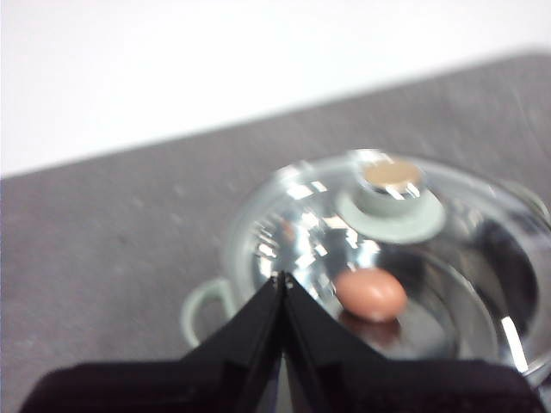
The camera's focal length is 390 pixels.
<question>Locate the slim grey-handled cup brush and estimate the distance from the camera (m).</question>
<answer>not in this picture</answer>
<question>Where along the depth axis is the reddish-brown egg, counting from the camera? Answer in m.</question>
<answer>~0.335 m</answer>
<question>Camera-wise, the point at <341, 144> or the point at <407, 321>, which is closer?</question>
<answer>the point at <407, 321></answer>
